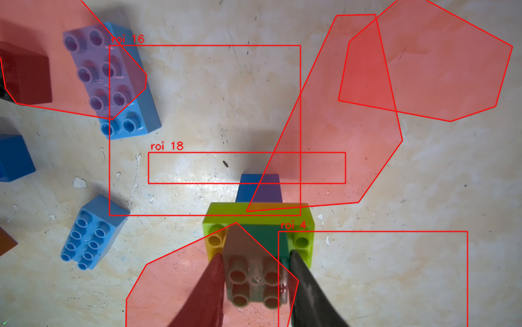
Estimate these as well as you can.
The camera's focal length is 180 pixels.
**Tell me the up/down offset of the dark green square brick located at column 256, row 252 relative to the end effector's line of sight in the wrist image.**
14 mm up

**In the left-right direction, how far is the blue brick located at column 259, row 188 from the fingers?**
2 mm right

